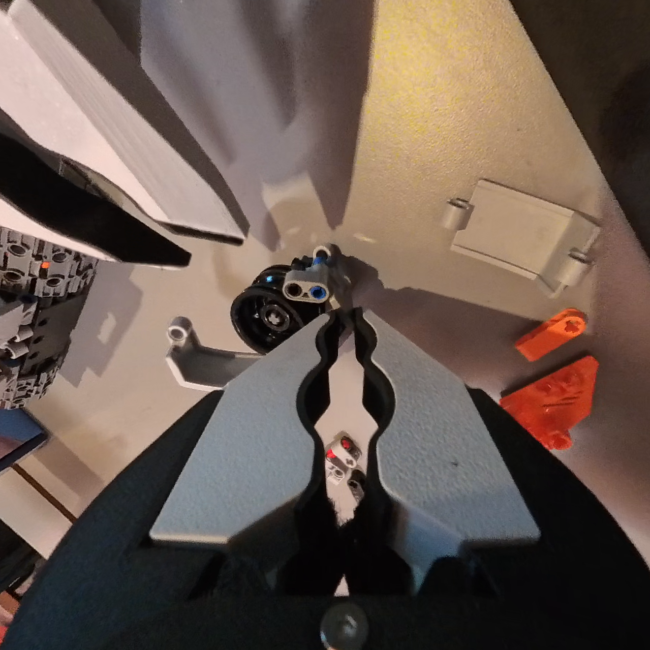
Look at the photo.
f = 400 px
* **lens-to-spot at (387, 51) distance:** 5.0 in
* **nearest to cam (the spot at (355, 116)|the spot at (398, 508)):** the spot at (398, 508)
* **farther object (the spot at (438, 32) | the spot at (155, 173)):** the spot at (438, 32)
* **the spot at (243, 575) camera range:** 2.2 in
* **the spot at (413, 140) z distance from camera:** 5.3 in
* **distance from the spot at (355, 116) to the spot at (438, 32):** 1.3 in
